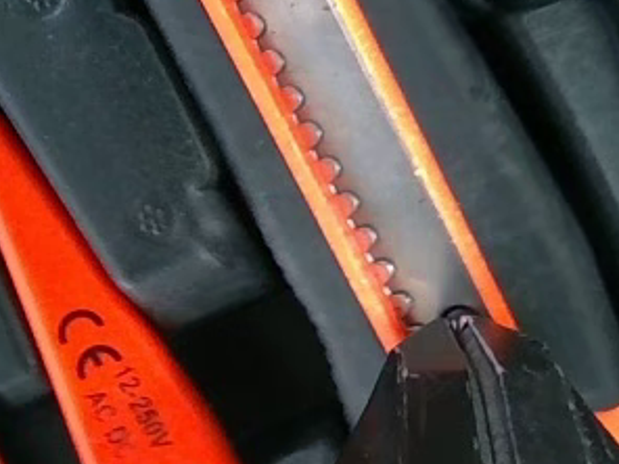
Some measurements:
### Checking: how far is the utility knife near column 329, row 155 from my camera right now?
The utility knife near column 329, row 155 has a depth from the camera of 0.099 meters.

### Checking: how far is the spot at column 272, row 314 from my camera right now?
The spot at column 272, row 314 has a depth from the camera of 0.105 meters.

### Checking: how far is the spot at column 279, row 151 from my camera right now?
The spot at column 279, row 151 has a depth from the camera of 0.097 meters.

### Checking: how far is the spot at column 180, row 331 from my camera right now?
The spot at column 180, row 331 has a depth from the camera of 0.103 meters.

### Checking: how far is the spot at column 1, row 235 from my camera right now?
The spot at column 1, row 235 has a depth from the camera of 0.099 meters.

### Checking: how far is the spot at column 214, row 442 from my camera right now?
The spot at column 214, row 442 has a depth from the camera of 0.099 meters.

